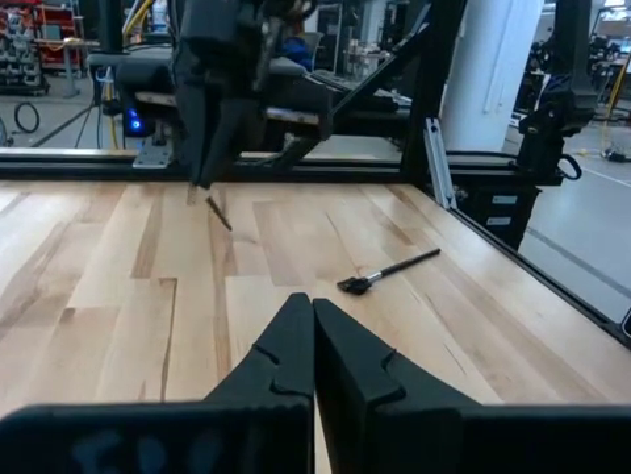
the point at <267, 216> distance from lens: 539 mm
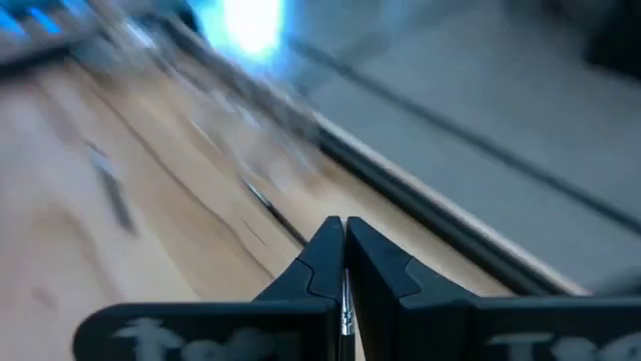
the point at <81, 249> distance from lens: 293 mm
